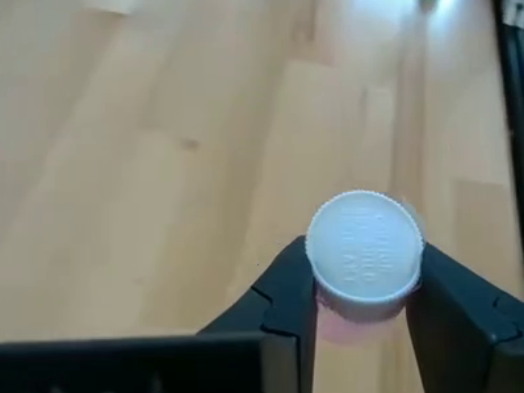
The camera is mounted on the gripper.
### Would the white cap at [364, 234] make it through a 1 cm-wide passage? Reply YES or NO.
NO

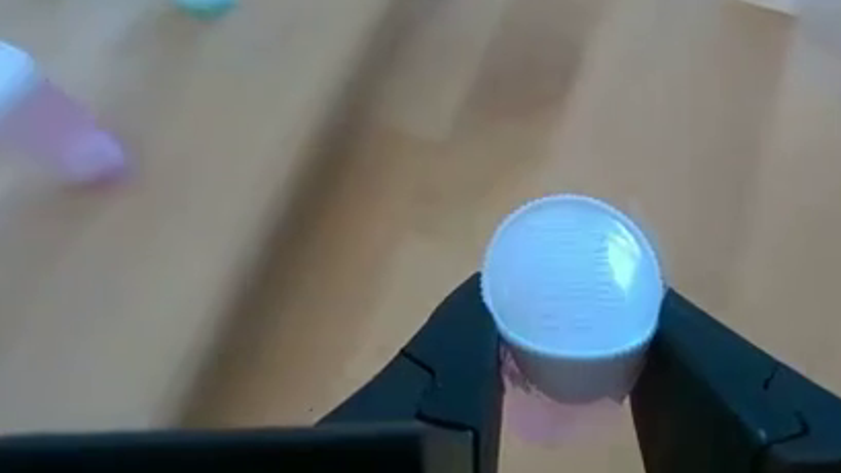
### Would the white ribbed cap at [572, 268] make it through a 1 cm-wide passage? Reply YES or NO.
NO

